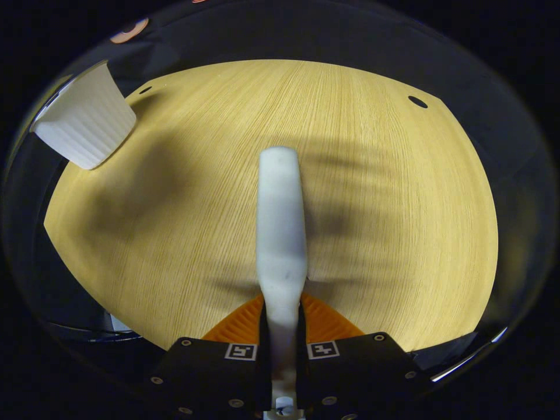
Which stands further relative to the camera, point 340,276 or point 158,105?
point 158,105

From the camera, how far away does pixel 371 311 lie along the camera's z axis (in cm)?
13.2

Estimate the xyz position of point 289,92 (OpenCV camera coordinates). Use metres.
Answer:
(0.016, -0.210, 0.239)

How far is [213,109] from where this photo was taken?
23.3 cm

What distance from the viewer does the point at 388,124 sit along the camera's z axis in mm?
210

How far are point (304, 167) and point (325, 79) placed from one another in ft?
0.793

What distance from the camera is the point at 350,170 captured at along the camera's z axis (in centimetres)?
18.4

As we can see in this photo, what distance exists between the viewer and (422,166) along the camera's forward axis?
18.4 cm

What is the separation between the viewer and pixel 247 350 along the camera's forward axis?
59 mm

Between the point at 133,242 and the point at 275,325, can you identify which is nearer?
the point at 275,325

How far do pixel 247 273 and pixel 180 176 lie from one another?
144 mm

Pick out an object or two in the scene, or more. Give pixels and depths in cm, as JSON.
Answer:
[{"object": "broom", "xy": [281, 234], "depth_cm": 10.9}, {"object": "desktop", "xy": [379, 192], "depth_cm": 17.4}]

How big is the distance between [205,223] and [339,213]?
0.128m

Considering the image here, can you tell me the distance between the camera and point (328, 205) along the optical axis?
0.171 metres

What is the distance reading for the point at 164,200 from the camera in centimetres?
18.2

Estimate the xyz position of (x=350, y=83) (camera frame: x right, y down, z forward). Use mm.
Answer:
(132, -267, 252)

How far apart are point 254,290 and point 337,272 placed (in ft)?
0.244
